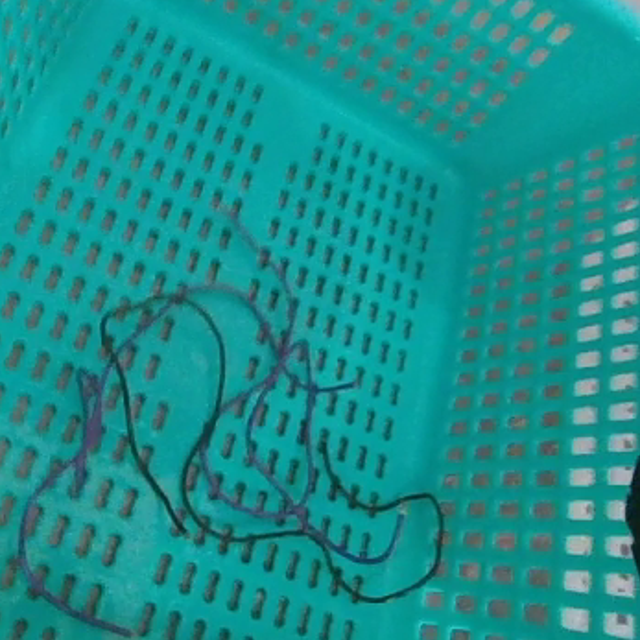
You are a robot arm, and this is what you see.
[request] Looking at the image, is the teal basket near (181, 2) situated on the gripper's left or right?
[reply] left
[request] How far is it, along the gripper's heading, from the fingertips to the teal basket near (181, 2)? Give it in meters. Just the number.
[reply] 0.264
